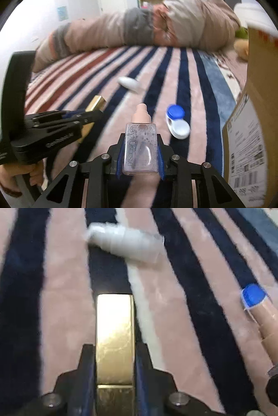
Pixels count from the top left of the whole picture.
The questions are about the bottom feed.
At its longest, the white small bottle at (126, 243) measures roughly 63 millimetres.
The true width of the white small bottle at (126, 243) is 23 millimetres.
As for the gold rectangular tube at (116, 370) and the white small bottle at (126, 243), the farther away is the white small bottle.
